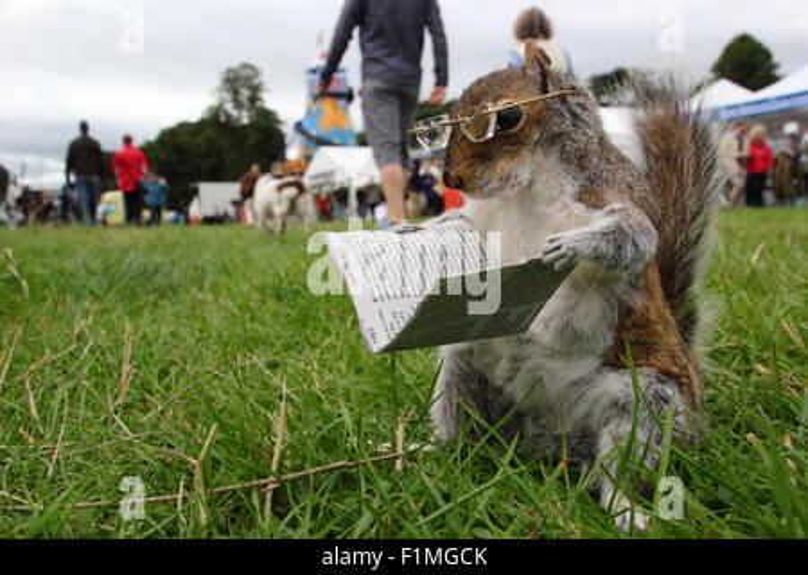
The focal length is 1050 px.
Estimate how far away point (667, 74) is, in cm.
57.6
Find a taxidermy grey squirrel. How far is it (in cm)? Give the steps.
Position in the image: (611, 286)
Edges: (586, 88), (622, 527)
Apparent span = sqrt((622 - 586)^2 + (527 - 88)^2) = 440 px
Physical span ≈ 20.4 cm
Distance from the camera = focal length * physical span / apparent span = 1050 * 20.4 / 440 = 48.7 cm
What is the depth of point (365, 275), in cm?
49.1
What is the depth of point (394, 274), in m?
0.502
